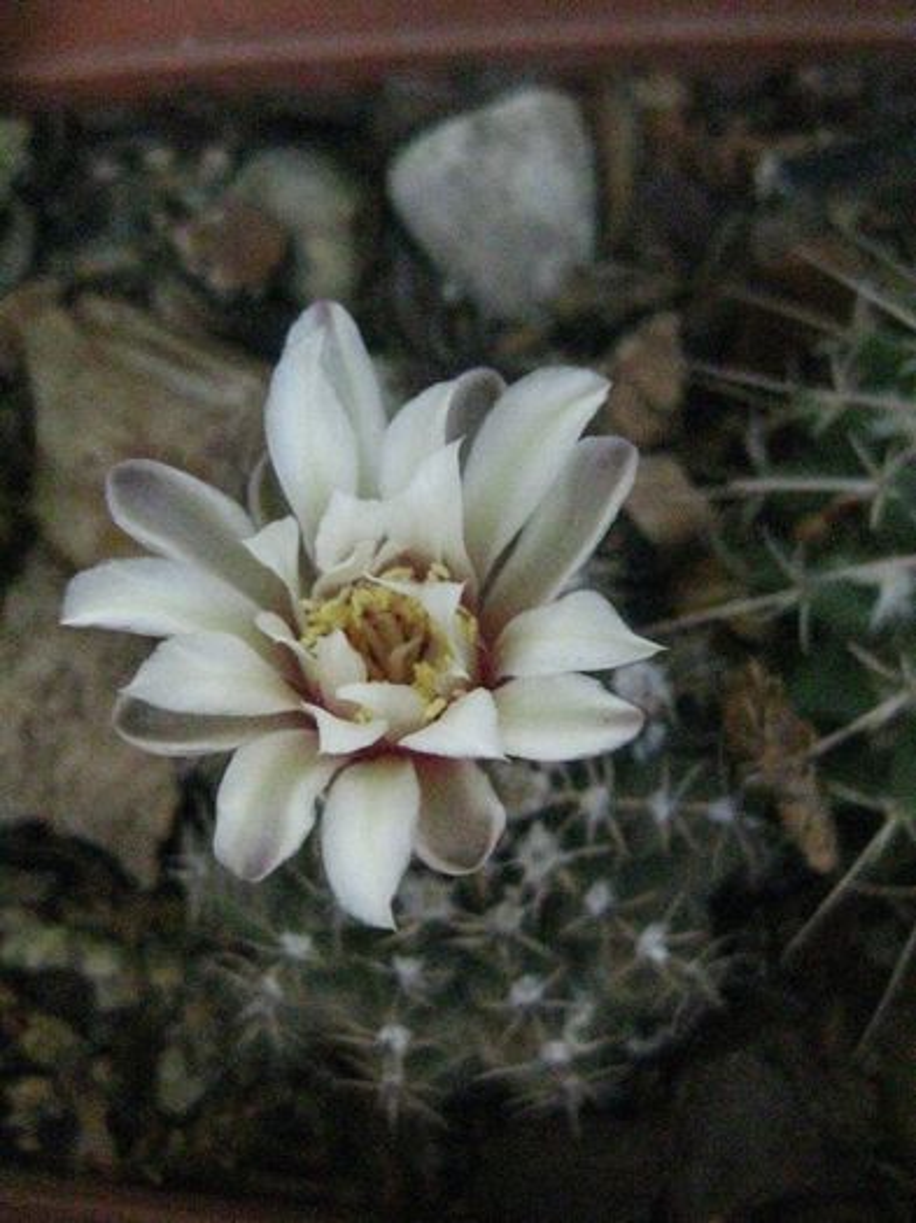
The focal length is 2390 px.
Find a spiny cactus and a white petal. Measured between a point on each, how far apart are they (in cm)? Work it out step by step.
Spiny cactus: pixel (504, 937), depth ≈ 16.7 cm
White petal: pixel (308, 432), depth ≈ 14.7 cm
Difference across the image ≈ 3.6 cm
Depth difference = 16.7 − 14.7 = 2.0 cm
Straight-line distance = √(difference across the image² + depth difference²) = √(3.6² + 2.0²) = 4.1 cm
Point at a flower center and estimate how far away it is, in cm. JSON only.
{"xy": [395, 634], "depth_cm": 14.8}
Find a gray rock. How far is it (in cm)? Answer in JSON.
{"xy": [502, 199], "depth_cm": 21.5}
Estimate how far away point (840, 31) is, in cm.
20.6
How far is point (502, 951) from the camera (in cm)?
16.7
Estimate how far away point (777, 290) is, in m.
0.21
